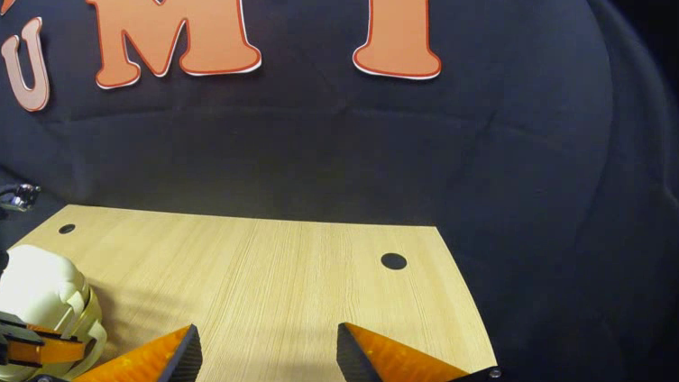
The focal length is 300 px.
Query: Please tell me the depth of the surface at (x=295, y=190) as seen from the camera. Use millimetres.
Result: 625
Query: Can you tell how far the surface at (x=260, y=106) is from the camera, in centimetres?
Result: 50.6
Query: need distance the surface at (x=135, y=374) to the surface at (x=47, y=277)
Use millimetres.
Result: 355
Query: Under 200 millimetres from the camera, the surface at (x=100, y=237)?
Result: no
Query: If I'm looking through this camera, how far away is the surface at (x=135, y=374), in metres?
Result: 0.070
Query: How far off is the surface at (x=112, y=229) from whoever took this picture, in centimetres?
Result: 54.3
